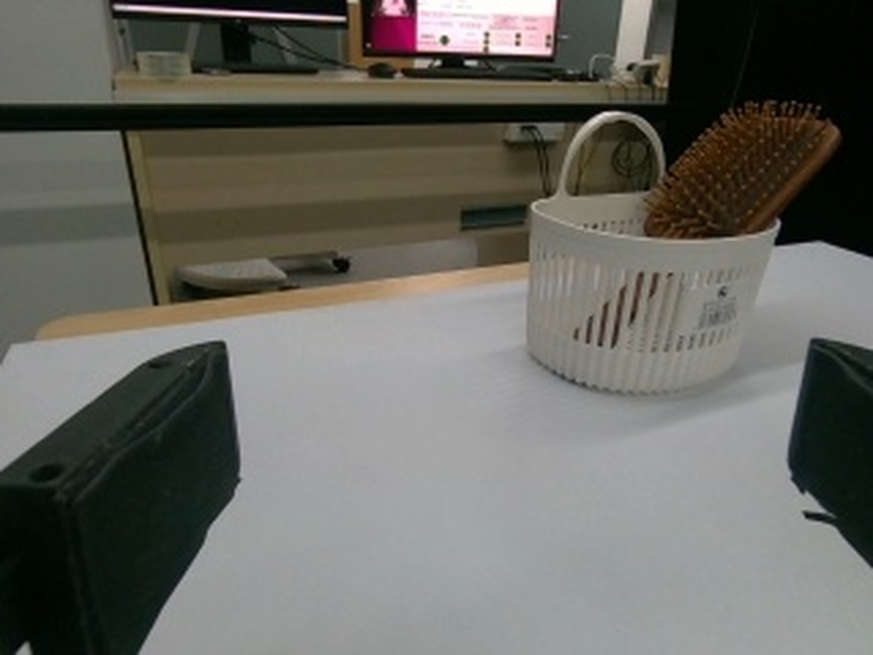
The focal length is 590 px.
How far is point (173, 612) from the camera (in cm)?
21.4
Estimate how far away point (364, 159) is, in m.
1.500
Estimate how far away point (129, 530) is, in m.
0.064
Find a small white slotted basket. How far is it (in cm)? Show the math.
Pixel: (637, 298)
Endpoints: (532, 224), (754, 299)
Apparent span = sqrt((754 - 532)**2 + (299 - 224)**2) = 234 px
Real span ~ 14.3 cm
Depth = focal length * real span / apparent span = 590 * 14.3 / 234 = 36.1 cm
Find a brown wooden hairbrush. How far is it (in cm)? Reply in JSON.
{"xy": [751, 162], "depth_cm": 38.7}
